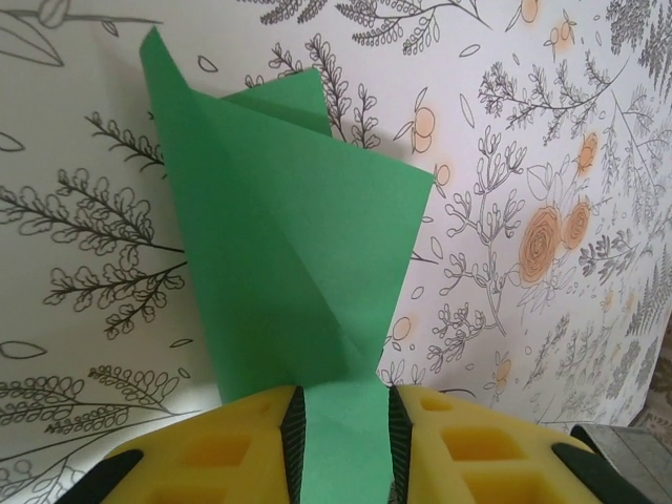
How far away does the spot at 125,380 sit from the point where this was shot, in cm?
It's 9 cm away.
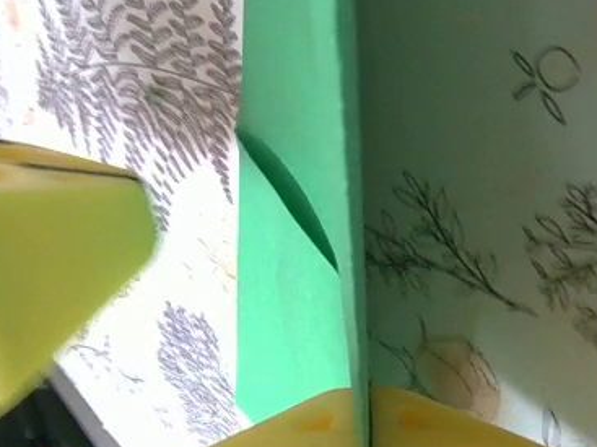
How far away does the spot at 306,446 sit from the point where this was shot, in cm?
It's 7 cm away.
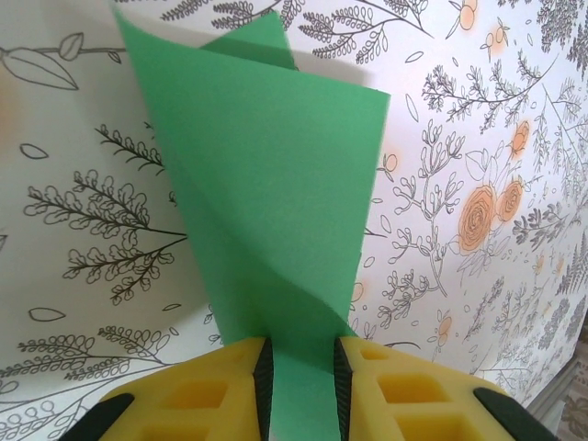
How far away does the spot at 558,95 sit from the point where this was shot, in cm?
It's 23 cm away.
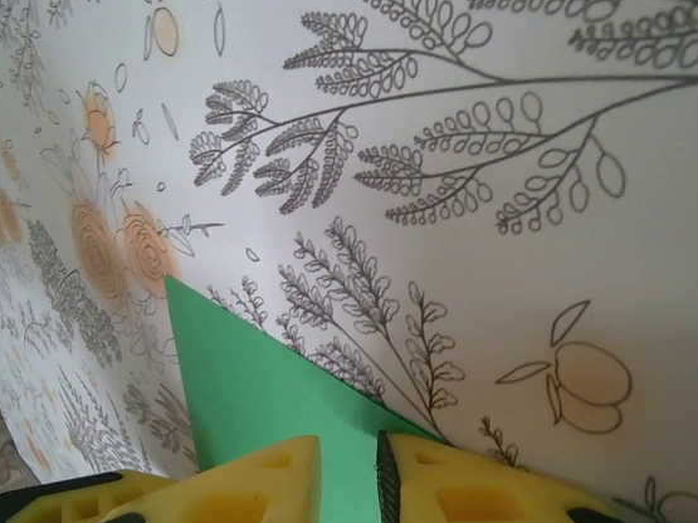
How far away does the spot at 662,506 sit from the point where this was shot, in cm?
It's 6 cm away.
